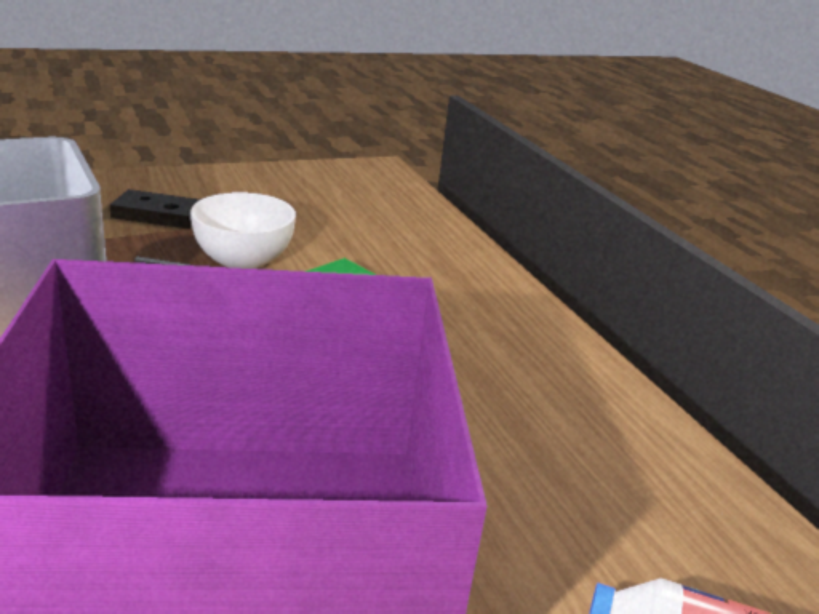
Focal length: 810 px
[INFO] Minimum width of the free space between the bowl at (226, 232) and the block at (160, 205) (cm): 6.0 cm
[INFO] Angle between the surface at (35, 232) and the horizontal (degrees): 90°
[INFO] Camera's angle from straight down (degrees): 61°
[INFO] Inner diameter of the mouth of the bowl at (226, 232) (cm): 13.0 cm
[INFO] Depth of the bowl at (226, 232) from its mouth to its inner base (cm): 6.7 cm
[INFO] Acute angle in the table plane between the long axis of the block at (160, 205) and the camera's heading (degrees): 87°
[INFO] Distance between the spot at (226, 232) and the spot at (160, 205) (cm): 22.6 cm
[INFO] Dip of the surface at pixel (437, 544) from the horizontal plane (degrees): 90°
